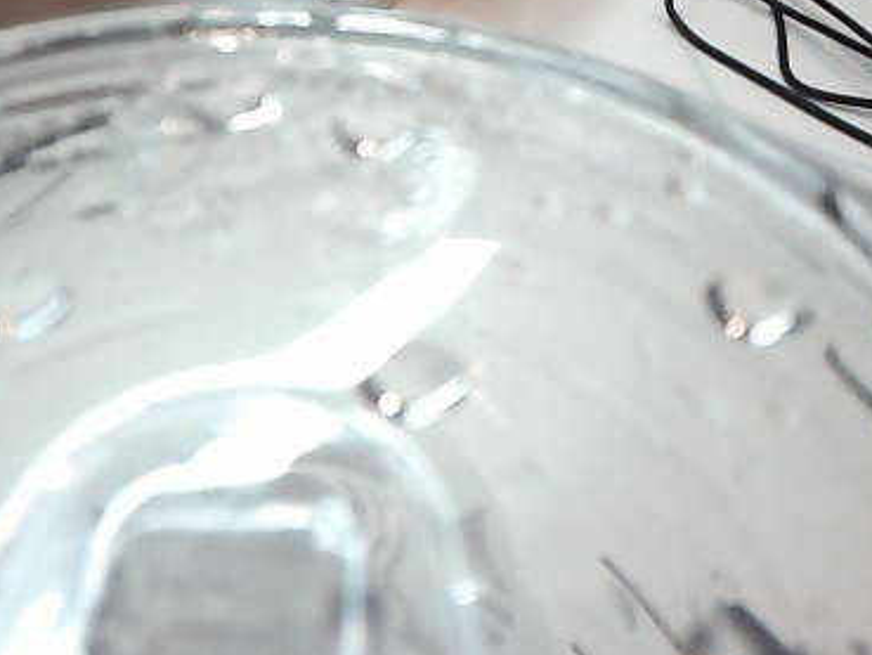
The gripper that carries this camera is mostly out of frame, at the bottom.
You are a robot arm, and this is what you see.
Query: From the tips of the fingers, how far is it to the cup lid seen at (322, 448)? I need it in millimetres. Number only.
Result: 114
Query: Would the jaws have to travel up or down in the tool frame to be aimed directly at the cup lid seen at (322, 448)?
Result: down
